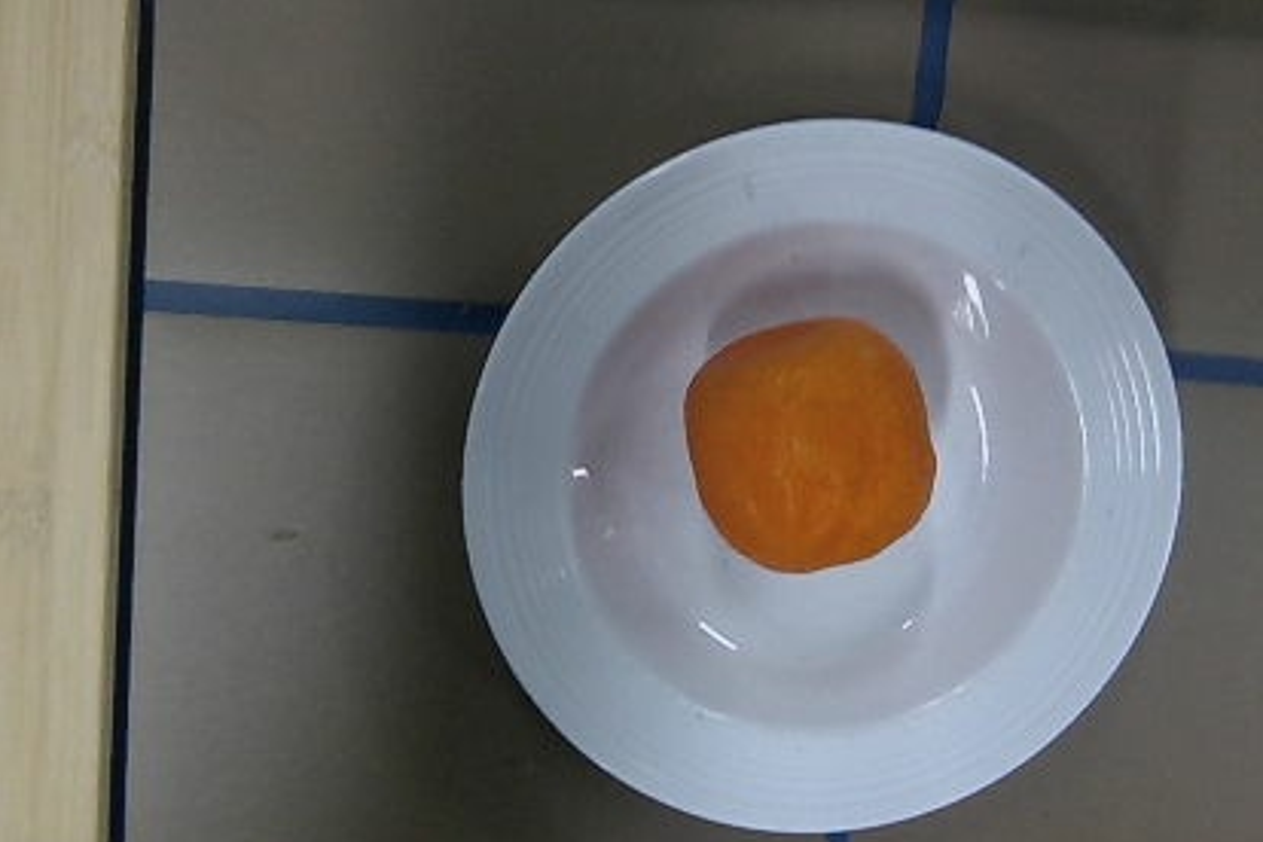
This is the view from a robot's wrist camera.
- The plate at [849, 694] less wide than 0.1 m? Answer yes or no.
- no
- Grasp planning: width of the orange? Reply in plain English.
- Approximately 0.068 m.
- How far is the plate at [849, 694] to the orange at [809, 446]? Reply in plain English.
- Straight line: 0.110 m.
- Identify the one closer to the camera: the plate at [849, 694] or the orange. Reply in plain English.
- The orange is closer.
